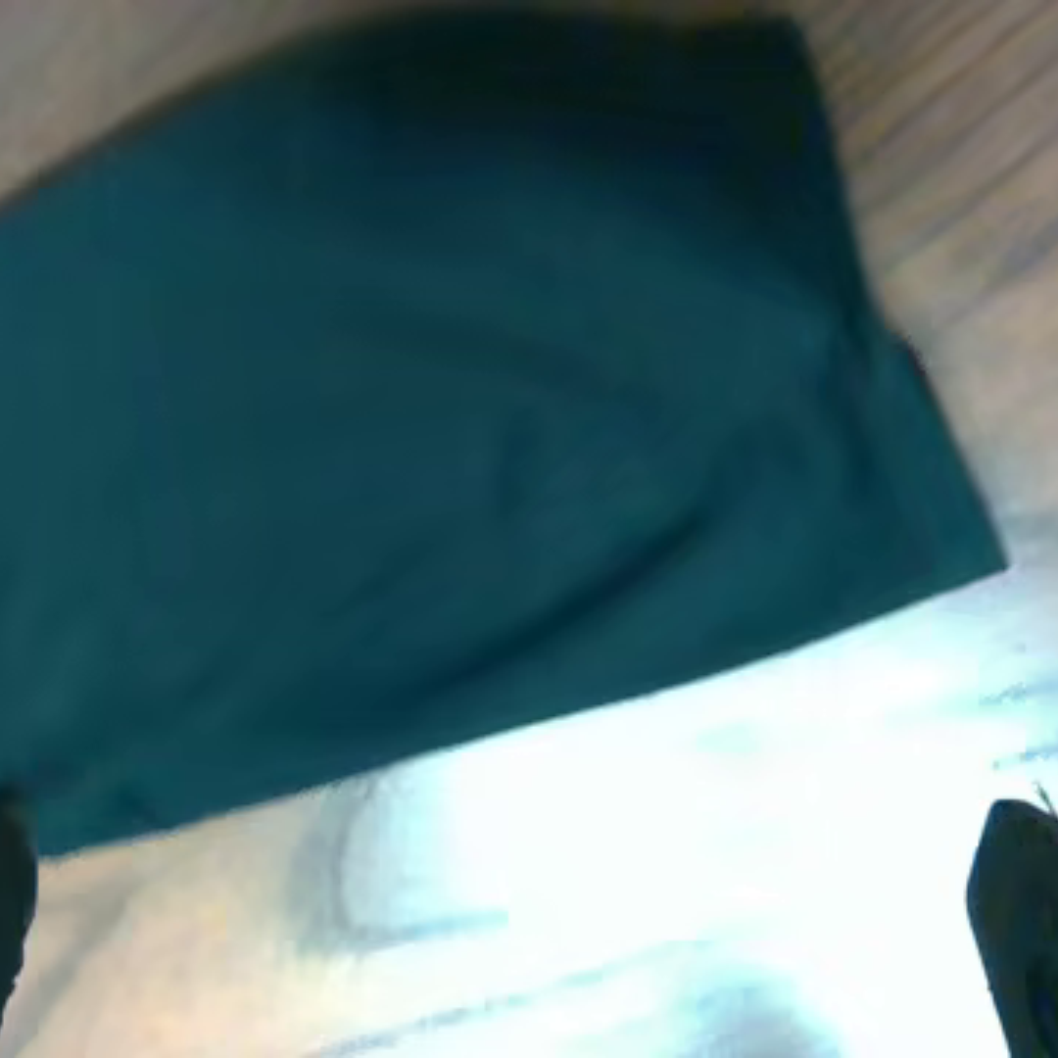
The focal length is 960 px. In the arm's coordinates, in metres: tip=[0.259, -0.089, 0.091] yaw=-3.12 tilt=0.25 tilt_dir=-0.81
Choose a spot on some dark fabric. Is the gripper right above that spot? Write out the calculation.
Dark fabric: at (386, 430)
Where the gripper would land: (589, 574)
Error right in the image ≈ -0.041 m
Error up in the image ≈ 0.029 m
Image right, in the arm's axes = (cos(yaw), sin(yaw)) = (cos(-3.12), sin(-3.12)) = (-1.000, -0.022)
Image up, in the arm's axes = (-sin(yaw), cos(yaw)) = (0.022, -1.000)
Move = error right · image right + error up · image up = -0.041 · (-1.000, -0.022) + 0.029 · (0.022, -1.000) = (0.042, -0.028) m
Goal = tip + move = (0.259, -0.089) + (0.042, -0.028) = (0.301, -0.117) m
Length of the move = √(0.042² + (-0.028)²) = 0.050 m
Lined up (within 0.02 m)? 0.050 ≥ 0.02, so no
